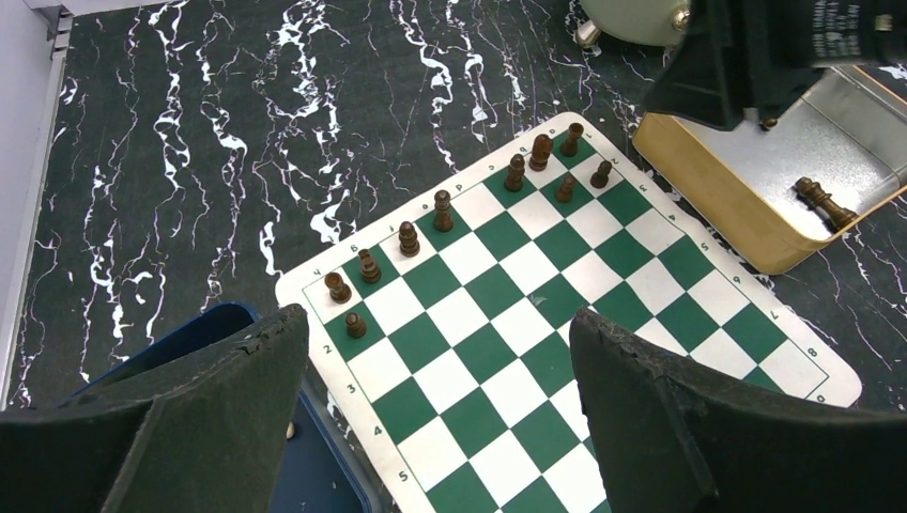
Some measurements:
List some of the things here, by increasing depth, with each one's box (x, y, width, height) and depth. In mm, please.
1. blue plastic bin: [73, 302, 305, 211], 321 mm
2. brown wooden chess piece: [344, 312, 23, 27], 354 mm
3. tan tray: [634, 68, 273, 207], 356 mm
4. green white chessboard: [276, 113, 585, 400], 367 mm
5. brown wooden chess piece: [324, 273, 28, 31], 367 mm
6. brown wooden chess piece: [358, 249, 24, 35], 368 mm
7. brown wooden chess piece: [399, 221, 21, 37], 383 mm
8. brown wooden chess piece: [795, 177, 64, 53], 389 mm
9. brown wooden chess piece: [434, 190, 18, 42], 390 mm
10. brown wooden chess piece: [529, 134, 24, 37], 405 mm
11. brown wooden chess piece: [555, 174, 22, 29], 406 mm
12. brown wooden chess piece: [504, 154, 21, 38], 409 mm
13. brown wooden chess piece: [590, 160, 23, 29], 414 mm
14. brown wooden chess piece: [559, 123, 25, 34], 429 mm

